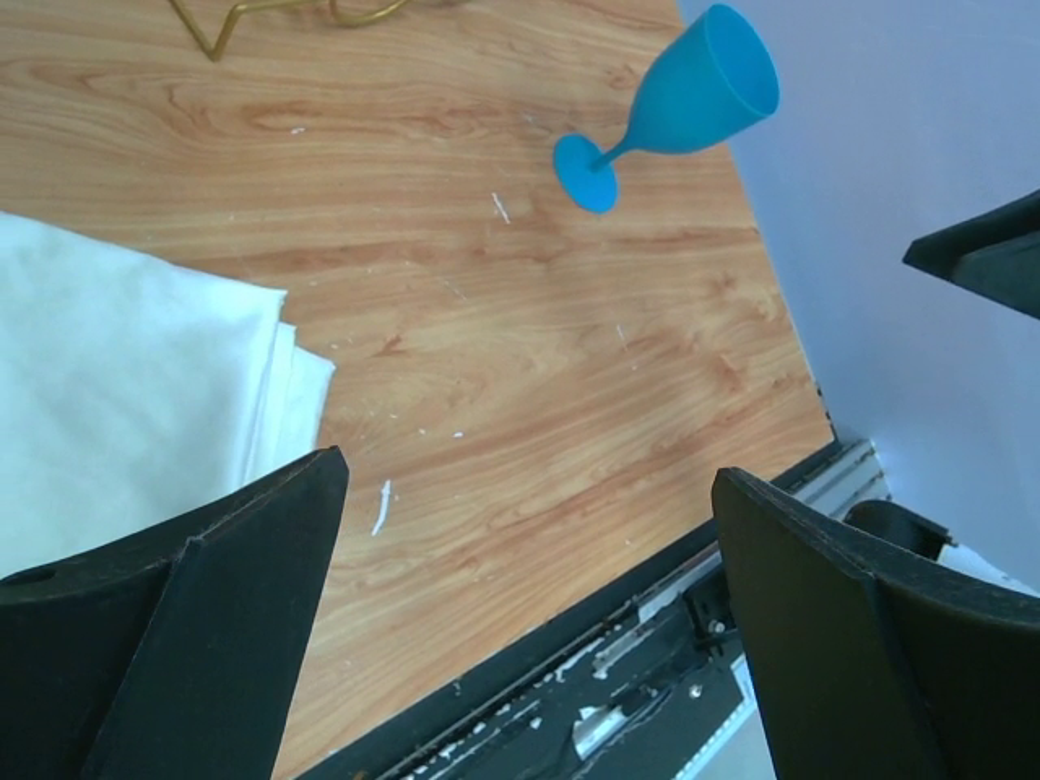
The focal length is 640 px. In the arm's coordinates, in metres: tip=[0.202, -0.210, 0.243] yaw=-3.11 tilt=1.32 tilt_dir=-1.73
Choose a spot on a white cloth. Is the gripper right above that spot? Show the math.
White cloth: at (150, 381)
Going straight down, the gripper lands at: (260, 561)
Error right in the image: about -0.070 m
Error up in the image: about 0.075 m
Image right, in the arm's axes = (cos(yaw), sin(yaw)) = (cos(-3.11), sin(-3.11)) = (-1.000, -0.032)
Image up, in the arm's axes = (-sin(yaw), cos(yaw)) = (0.032, -1.000)
Move = error right * image right + error up * image up = -0.070 * (-1.000, -0.032) + 0.075 * (0.032, -1.000) = (0.072, -0.073) m
Goal = tip + move = (0.202, -0.210) + (0.072, -0.073) = (0.274, -0.283) m
Distance to move = sqrt(0.072^2 + (-0.073)^2) = 0.103 m
Lined up (within 0.02 m)? 0.103 >= 0.02, so no
